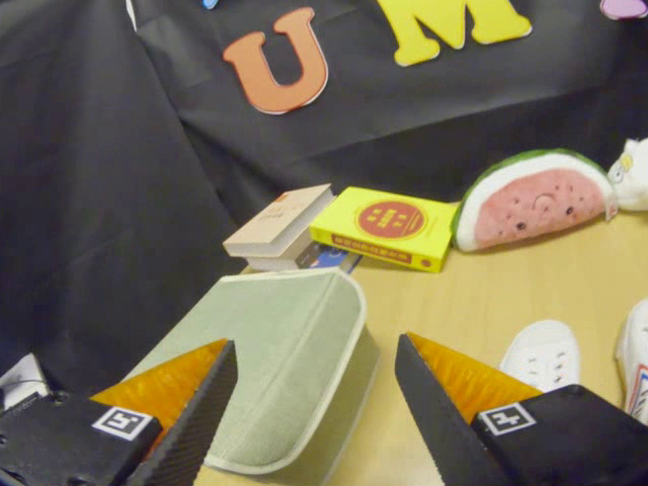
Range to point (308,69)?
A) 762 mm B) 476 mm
A
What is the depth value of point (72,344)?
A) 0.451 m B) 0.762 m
B
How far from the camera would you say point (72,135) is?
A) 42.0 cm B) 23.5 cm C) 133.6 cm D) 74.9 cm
D
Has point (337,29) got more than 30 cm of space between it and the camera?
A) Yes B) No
A
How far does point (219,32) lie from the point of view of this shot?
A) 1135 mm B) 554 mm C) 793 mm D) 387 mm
C
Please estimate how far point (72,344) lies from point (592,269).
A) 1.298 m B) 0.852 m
A
